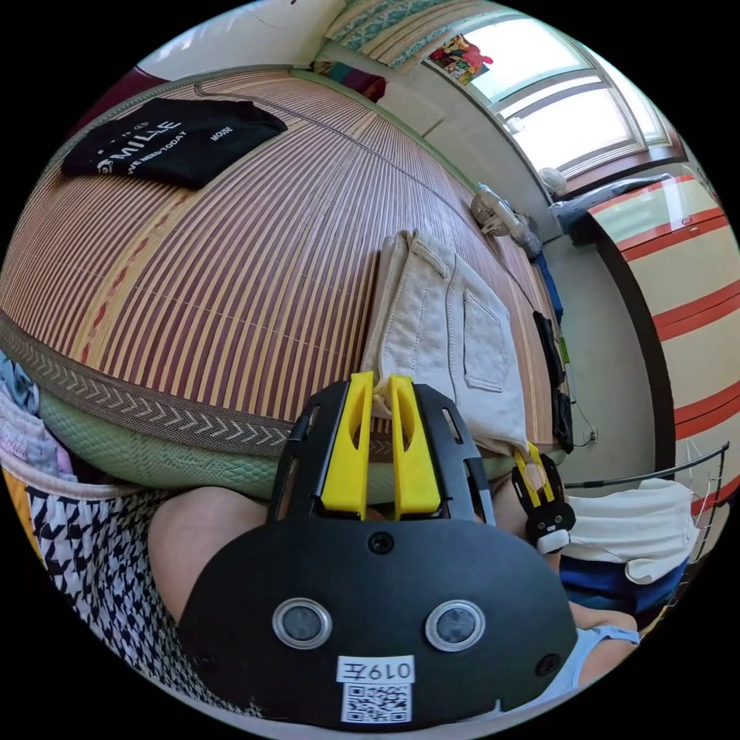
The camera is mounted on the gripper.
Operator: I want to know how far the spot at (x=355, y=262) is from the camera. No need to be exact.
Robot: About 33 cm.
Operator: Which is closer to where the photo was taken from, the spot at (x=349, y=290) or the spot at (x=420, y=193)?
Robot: The spot at (x=349, y=290).
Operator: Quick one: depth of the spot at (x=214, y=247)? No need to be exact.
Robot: About 20 cm.
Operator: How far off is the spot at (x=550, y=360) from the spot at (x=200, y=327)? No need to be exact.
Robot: About 149 cm.
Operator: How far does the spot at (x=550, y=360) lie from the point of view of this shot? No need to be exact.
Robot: About 103 cm.
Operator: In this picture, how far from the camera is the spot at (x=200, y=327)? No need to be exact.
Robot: About 18 cm.
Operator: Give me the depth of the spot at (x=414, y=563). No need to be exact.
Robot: About 4 cm.
